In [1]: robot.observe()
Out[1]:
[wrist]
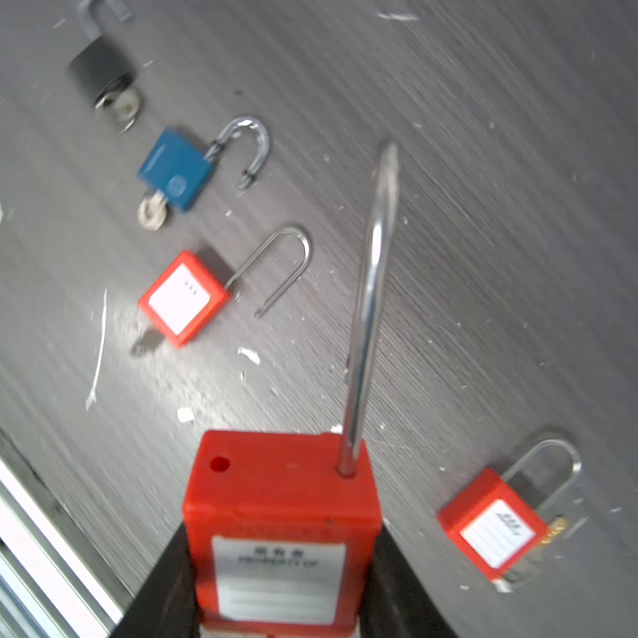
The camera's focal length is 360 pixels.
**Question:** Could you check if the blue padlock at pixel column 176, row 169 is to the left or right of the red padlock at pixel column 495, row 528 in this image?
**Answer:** left

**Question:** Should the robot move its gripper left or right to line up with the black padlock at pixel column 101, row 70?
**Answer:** left

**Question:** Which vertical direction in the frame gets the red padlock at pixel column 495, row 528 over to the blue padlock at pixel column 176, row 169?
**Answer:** up

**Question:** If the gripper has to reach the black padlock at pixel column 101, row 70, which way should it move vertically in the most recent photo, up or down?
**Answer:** up

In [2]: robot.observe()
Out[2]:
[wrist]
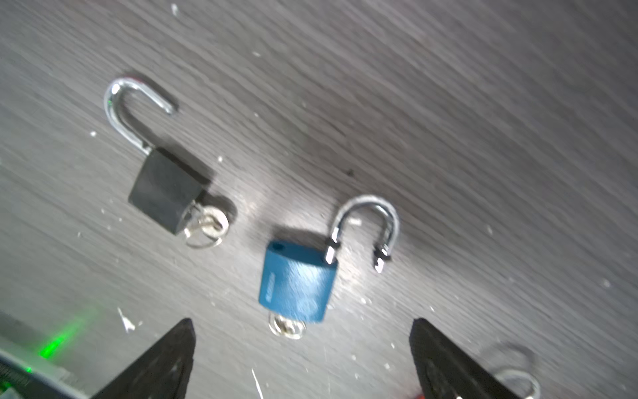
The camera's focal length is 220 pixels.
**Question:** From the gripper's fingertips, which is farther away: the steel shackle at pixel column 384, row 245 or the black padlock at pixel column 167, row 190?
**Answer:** the black padlock

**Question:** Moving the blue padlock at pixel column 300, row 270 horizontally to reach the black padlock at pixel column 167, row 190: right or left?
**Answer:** left

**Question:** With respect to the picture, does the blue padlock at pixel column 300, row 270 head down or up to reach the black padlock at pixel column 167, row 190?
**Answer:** up

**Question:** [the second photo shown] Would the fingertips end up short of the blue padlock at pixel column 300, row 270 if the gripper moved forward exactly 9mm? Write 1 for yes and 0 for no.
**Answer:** 1

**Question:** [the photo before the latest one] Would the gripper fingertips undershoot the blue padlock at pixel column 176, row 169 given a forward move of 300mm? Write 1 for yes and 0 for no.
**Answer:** 0

